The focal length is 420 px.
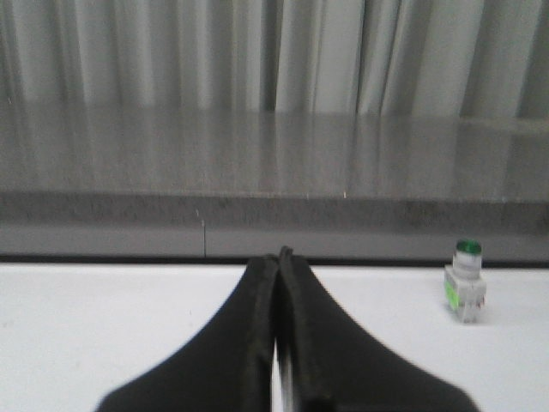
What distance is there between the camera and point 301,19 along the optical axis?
41.88 inches

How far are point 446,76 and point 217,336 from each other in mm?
1217

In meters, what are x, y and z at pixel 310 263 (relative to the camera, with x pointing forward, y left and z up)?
(0.563, -0.047, -0.102)

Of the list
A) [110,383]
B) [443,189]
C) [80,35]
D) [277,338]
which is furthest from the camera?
[80,35]

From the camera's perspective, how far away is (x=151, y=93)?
1.106m

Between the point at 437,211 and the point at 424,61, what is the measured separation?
75.7 centimetres

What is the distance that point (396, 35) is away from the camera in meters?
1.064

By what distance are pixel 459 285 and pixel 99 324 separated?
36.8 cm

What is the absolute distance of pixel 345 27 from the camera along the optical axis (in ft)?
3.443

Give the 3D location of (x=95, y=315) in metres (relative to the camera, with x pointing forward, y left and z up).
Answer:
(0.441, 0.187, -0.134)

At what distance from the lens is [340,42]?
1065 millimetres

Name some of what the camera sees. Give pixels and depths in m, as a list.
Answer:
- green-capped push-button switch (466, 281): 0.436 m

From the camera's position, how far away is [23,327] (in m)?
0.418

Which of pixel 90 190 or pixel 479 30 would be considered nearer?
pixel 90 190

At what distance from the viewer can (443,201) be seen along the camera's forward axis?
1.718ft

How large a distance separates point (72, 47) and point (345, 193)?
90.4 cm

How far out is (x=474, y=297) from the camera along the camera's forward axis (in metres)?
0.436

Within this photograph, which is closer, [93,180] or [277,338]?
[277,338]
